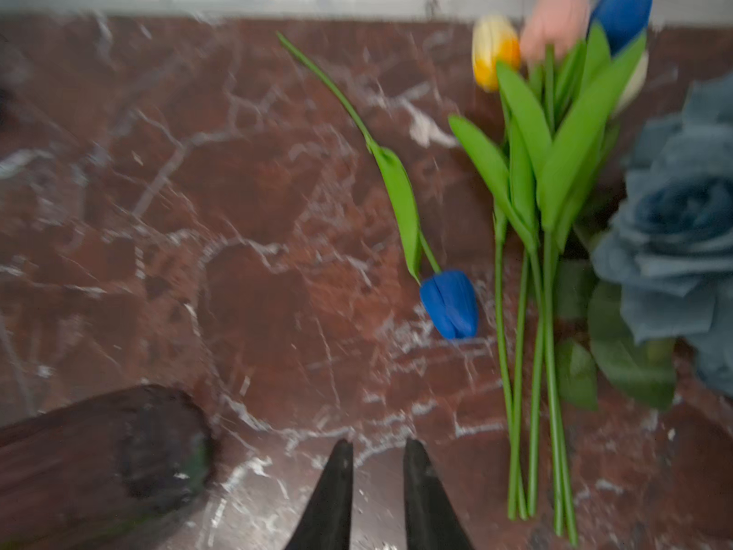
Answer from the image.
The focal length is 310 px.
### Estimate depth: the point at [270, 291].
0.259 metres or so.

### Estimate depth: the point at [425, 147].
0.253 metres or so.

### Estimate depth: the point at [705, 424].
0.183 metres or so.

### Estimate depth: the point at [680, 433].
0.185 metres or so.

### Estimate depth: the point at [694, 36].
0.224 metres or so.

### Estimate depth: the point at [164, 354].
0.269 metres or so.

